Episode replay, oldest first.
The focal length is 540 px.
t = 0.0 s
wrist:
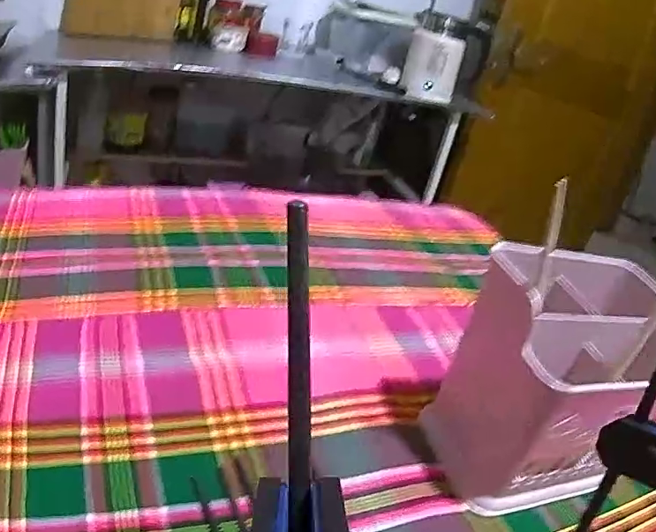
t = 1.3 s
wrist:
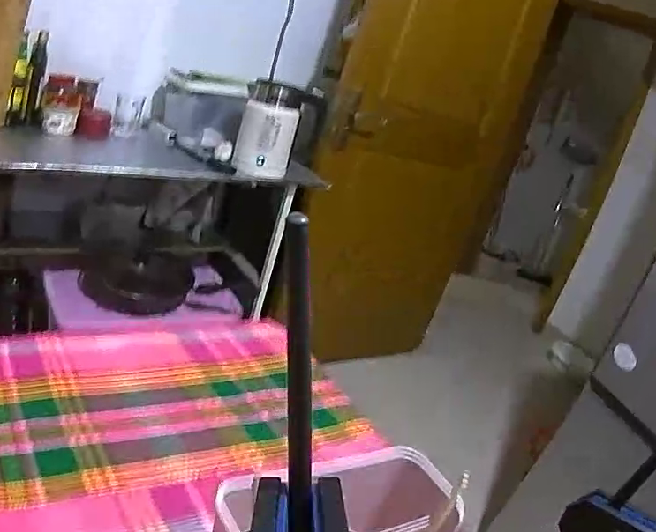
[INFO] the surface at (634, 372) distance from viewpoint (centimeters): 103.2
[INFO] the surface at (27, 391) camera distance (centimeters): 46.7
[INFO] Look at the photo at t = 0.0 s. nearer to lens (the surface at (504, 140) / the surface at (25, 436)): surface at (25, 436)
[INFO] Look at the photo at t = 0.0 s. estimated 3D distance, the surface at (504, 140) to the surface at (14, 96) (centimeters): 138.5
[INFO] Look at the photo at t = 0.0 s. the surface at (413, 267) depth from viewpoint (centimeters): 56.6
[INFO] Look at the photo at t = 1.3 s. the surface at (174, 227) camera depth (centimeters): 163.1
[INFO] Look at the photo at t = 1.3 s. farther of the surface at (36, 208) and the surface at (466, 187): surface at (466, 187)
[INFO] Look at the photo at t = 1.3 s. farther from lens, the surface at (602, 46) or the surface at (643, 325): surface at (602, 46)
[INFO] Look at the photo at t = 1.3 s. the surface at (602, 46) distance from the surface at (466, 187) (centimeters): 195.2
